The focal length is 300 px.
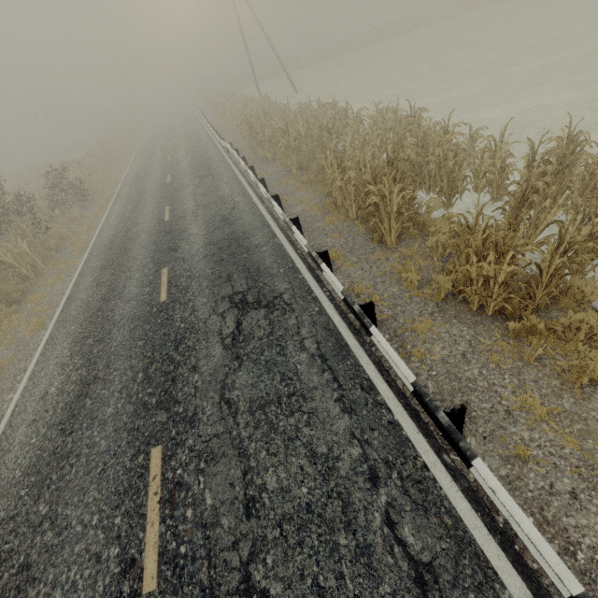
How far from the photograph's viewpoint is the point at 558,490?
3.33 meters

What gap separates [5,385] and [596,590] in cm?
1129

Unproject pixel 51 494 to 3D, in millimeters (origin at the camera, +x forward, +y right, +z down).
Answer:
(4703, -3887, 3079)

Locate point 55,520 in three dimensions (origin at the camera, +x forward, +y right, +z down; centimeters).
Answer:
(437, -356, 324)

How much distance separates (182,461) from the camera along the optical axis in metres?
4.48

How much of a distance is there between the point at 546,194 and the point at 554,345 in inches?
122

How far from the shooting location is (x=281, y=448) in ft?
13.9

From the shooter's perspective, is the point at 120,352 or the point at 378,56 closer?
the point at 120,352

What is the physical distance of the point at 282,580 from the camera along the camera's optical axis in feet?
10.5

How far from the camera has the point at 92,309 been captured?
8.70 m

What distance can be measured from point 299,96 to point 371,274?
105 ft

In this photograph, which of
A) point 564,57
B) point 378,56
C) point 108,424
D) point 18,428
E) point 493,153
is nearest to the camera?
point 108,424

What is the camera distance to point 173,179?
55.5 ft

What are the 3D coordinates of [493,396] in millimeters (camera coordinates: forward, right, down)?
(4223, 2751, 1379)

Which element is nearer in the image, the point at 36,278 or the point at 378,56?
the point at 36,278

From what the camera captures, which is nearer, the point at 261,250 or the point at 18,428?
the point at 18,428

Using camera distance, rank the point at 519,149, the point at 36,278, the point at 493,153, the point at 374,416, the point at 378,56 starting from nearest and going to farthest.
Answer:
the point at 374,416, the point at 493,153, the point at 519,149, the point at 36,278, the point at 378,56

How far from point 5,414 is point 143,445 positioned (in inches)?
169
